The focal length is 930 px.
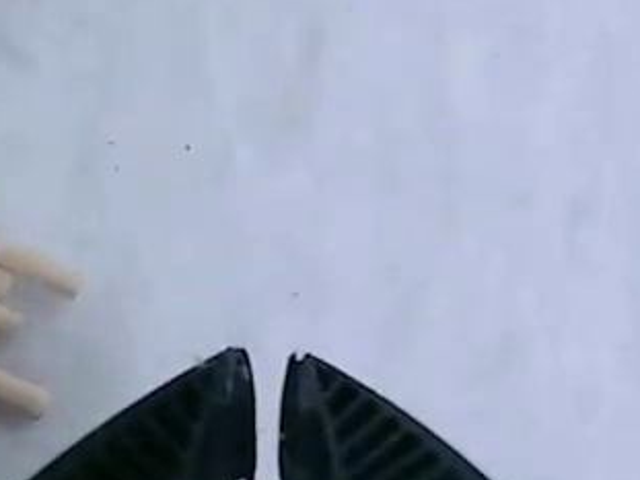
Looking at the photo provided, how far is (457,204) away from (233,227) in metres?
0.054

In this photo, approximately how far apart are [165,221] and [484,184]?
77 mm

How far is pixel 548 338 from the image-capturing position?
0.678 ft

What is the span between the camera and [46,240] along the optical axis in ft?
0.593

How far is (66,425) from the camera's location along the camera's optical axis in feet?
0.550

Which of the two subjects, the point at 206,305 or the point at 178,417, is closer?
the point at 178,417

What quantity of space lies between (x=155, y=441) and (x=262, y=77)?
0.392 ft

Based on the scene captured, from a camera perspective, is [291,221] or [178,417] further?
[291,221]

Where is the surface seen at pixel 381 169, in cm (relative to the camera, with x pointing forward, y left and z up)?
(21.3, -1.4, 1.6)

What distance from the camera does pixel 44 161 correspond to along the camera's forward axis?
18.8 centimetres

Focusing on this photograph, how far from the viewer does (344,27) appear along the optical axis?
0.228 meters

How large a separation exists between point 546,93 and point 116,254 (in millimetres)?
119

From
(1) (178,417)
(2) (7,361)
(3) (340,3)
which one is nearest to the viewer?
(1) (178,417)

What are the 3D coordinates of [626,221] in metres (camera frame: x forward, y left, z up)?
(0.228, -0.074, 0.004)

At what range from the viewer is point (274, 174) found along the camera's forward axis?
8.02 inches

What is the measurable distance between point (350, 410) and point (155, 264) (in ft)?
0.257

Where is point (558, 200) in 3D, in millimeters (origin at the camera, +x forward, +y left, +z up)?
(224, -57, 9)

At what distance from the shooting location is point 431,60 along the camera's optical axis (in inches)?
9.13

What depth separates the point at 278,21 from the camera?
22.3cm

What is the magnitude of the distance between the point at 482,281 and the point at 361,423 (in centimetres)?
9.8

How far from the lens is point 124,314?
7.06 inches

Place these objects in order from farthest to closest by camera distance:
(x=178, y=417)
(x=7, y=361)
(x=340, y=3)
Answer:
(x=340, y=3), (x=7, y=361), (x=178, y=417)
